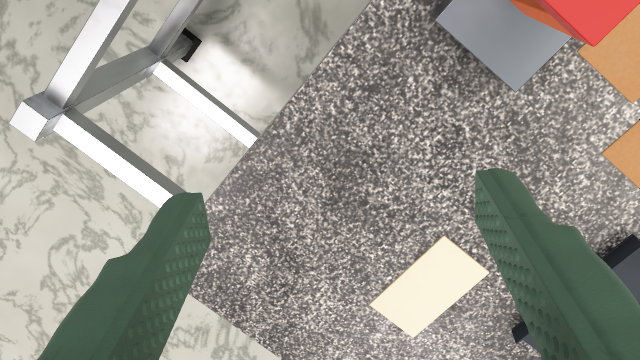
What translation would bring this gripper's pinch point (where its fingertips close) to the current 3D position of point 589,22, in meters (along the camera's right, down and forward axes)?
(0.182, -0.118, 0.220)

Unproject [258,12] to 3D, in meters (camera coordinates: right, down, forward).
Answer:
(-0.154, -0.420, 1.396)

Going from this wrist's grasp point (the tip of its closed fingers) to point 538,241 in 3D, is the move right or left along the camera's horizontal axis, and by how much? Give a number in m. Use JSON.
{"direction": "right", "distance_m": 0.042}

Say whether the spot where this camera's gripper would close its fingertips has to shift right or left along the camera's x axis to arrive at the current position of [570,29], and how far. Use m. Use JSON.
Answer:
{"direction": "right", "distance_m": 0.177}

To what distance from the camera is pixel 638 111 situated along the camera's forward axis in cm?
69.2

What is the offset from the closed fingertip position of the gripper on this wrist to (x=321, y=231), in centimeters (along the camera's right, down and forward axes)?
(-0.4, 6.6, 63.5)

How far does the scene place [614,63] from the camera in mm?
670

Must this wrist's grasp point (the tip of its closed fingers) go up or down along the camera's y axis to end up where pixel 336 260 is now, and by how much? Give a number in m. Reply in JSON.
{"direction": "down", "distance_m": 0.111}

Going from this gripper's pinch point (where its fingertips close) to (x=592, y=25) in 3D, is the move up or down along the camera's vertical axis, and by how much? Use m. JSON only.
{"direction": "up", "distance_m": 0.116}

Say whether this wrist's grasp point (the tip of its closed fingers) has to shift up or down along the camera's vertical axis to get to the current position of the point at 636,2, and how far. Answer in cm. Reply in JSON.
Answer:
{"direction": "up", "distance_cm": 12.9}

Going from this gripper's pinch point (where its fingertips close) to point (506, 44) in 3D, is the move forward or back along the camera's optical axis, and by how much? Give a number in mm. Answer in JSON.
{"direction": "forward", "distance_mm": 461}

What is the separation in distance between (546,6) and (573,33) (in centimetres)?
3.2

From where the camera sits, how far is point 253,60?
144.4cm

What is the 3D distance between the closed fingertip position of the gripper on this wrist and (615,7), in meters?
0.318

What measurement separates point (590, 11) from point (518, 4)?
0.551 ft

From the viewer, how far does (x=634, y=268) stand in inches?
30.39

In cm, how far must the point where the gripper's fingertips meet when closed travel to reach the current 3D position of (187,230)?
4.6

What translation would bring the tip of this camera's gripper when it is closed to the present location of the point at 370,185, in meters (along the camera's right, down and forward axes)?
(0.064, 0.000, 0.599)

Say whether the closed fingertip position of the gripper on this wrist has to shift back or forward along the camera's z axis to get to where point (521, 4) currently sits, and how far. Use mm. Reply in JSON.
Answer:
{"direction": "forward", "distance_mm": 354}
